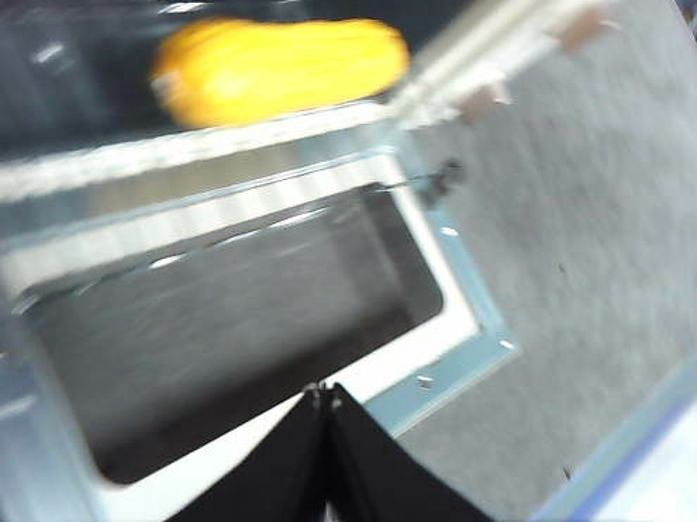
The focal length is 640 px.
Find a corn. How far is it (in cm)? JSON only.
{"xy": [280, 66], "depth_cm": 27.9}
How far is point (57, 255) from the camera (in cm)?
30.6
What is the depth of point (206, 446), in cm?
31.5
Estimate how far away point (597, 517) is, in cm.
46.2
